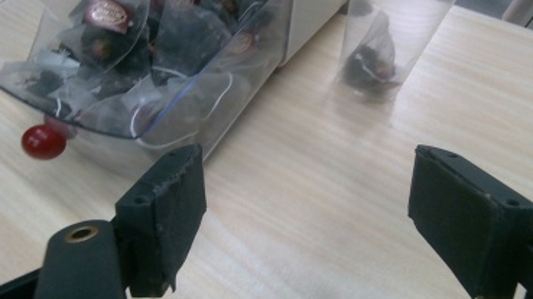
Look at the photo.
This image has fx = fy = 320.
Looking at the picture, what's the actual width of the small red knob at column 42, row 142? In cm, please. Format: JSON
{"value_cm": 1.6}
